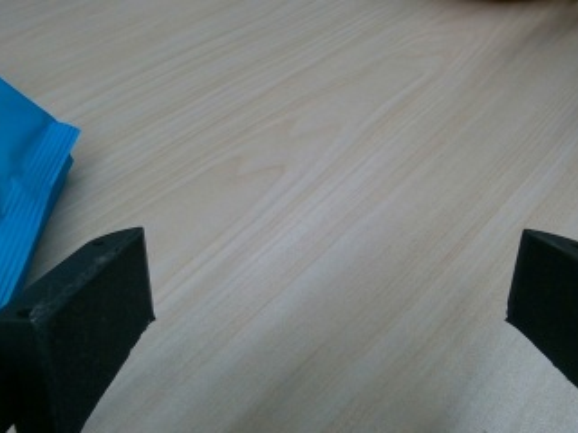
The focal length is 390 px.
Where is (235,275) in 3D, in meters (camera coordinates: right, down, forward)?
(-0.021, 0.023, 0.153)

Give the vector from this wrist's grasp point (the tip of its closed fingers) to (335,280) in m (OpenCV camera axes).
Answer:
(0.006, 0.017, 0.035)

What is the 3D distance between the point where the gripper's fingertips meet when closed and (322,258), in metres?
0.043

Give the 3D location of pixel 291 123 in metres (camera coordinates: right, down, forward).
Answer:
(0.002, -0.050, 0.211)

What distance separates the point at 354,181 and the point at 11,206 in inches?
5.45

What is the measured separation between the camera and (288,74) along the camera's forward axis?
242 millimetres

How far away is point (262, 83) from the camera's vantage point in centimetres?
23.7

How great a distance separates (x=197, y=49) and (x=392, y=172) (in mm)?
171

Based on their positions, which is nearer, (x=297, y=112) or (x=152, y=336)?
(x=152, y=336)

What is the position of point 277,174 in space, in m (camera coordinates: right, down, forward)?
(-0.005, -0.020, 0.188)

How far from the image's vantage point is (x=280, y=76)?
0.242 meters

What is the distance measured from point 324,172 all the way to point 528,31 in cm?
18.9

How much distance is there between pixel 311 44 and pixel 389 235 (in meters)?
0.165

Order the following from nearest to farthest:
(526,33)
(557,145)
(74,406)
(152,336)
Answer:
1. (74,406)
2. (152,336)
3. (557,145)
4. (526,33)

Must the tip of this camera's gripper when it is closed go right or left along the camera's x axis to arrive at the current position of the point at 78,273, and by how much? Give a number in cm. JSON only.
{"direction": "left", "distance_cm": 4.8}

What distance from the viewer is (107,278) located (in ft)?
0.243

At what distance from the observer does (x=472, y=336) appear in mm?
131

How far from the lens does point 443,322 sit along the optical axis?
135mm

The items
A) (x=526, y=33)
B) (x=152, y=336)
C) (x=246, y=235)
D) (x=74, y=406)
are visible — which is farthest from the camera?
(x=526, y=33)

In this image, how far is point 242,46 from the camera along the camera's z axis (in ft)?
0.883

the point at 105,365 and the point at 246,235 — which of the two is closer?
the point at 105,365

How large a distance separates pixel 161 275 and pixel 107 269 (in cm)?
8.5

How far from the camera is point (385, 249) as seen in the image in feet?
0.510

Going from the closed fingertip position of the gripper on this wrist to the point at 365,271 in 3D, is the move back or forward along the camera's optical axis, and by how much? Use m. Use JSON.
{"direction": "forward", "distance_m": 0.037}

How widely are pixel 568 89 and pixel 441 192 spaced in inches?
4.44

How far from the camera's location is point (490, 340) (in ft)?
0.426
